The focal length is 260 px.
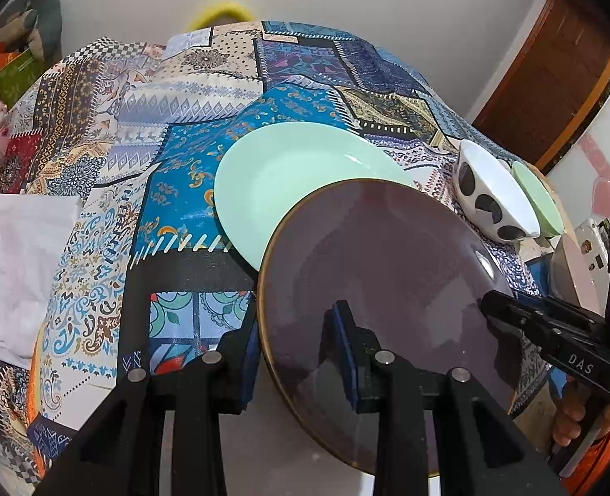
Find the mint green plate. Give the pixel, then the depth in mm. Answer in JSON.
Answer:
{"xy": [295, 175], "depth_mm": 208}

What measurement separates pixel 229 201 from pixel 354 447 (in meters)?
0.160

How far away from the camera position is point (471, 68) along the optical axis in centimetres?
131.7

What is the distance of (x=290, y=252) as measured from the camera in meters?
0.131

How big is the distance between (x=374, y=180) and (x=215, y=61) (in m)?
0.474

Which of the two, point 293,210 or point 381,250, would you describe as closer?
point 293,210

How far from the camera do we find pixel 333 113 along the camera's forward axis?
0.904 ft

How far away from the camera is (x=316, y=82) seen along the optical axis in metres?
0.336

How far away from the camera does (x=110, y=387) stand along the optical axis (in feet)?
0.348

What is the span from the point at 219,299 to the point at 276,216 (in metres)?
0.072

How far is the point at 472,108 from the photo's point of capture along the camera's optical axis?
170.4 centimetres

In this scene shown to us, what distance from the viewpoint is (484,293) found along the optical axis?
0.166m

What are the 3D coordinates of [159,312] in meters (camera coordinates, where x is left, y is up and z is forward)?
(0.083, -0.037, 0.126)

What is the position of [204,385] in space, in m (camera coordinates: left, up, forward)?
(0.030, -0.041, 0.064)

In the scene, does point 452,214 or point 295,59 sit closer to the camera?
point 452,214

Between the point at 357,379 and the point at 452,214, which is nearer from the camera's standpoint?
the point at 357,379

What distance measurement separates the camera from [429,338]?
0.465 ft

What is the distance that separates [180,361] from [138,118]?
343 mm
